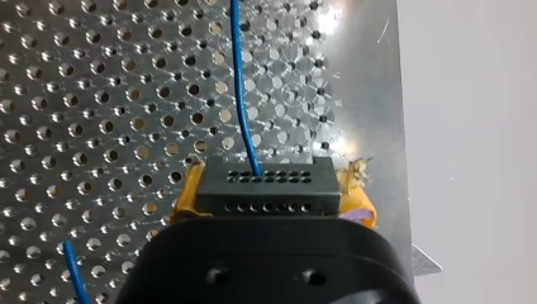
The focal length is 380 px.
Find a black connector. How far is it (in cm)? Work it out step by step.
Location: (265, 184)
Opposite edges: (199, 186), (338, 186)
Size in pixels = 338 - 199 = 139 px
Real size ≈ 4.4 cm
Depth = focal length · real size / size in pixels = 380 · 4.4 / 139 = 12.0 cm
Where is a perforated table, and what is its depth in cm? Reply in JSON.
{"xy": [95, 95], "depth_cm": 26.0}
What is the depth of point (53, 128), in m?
0.258
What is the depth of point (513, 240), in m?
0.338
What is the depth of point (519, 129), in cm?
32.5
